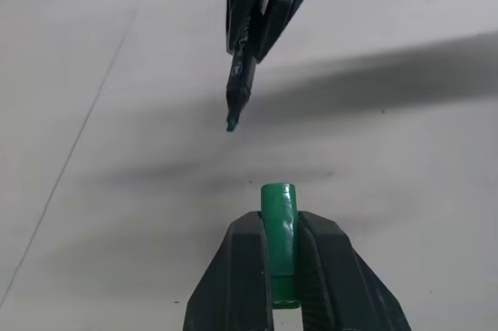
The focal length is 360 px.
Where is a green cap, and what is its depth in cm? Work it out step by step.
Location: (278, 214)
Edges: (278, 183), (281, 307)
Apparent span = √((281 − 278)² + (307 − 183)²) = 124 px
Real span ≈ 3.3 cm
Distance = focal length × real span ÷ apparent span = 360 × 3.3 ÷ 124 = 9.6 cm
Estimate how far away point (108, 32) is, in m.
0.406
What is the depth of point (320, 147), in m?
0.232
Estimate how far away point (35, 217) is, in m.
0.243
